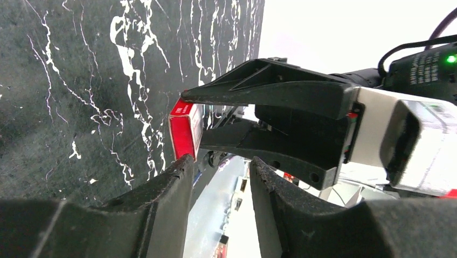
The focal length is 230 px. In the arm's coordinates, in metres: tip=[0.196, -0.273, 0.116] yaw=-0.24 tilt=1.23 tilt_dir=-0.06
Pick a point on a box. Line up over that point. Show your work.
Box: at (186, 115)
Where the gripper would land: (90, 123)
Offset right in the picture: about 0.017 m
Offset up in the picture: about 0.014 m
Picture right, in the arm's axes = (cos(yaw), sin(yaw)) = (cos(-0.24), sin(-0.24)) = (0.971, -0.238)
Picture up, in the arm's axes = (-sin(yaw), cos(yaw)) = (0.238, 0.971)
Move = offset right * picture right + offset up * picture up = 0.017 * (0.971, -0.238) + 0.014 * (0.238, 0.971) = (0.020, 0.010) m
Goal = tip + move = (0.196, -0.273) + (0.020, 0.010) = (0.216, -0.263) m
Length of the move = sqrt(0.020^2 + 0.010^2) = 0.022 m
Already lined up (within 0.02 m)? 0.022 >= 0.02, so no
